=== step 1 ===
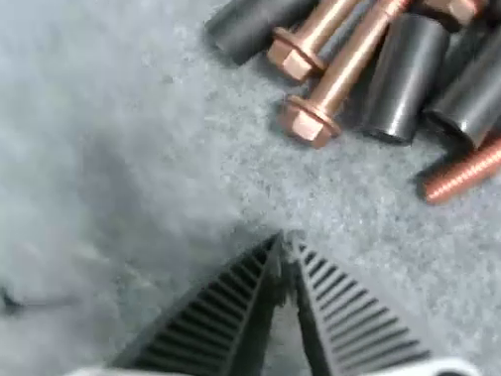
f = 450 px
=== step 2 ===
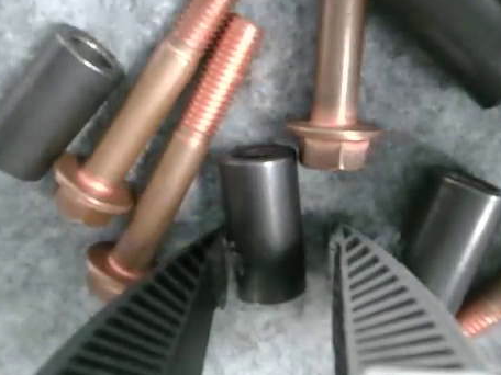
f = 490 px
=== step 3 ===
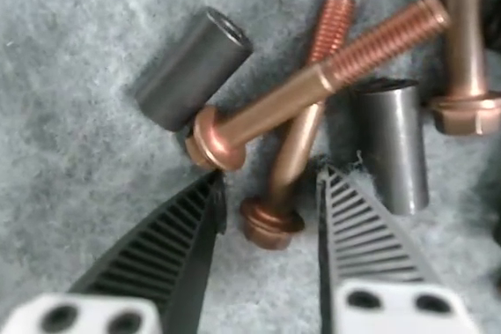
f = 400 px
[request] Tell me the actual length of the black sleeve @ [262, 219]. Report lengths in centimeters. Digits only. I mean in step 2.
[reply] 3.9
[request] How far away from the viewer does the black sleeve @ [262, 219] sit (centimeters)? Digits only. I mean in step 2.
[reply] 11.6
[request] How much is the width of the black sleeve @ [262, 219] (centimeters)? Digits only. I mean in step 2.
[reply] 1.8
